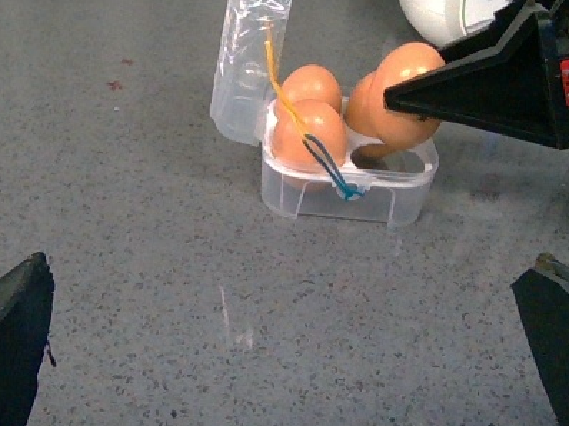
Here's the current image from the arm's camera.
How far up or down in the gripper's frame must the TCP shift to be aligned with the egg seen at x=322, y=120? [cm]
Move the gripper 7.1 cm down.
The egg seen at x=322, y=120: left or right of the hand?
Confirmed: right.
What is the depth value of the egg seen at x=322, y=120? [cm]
I'd say 31.2 cm.
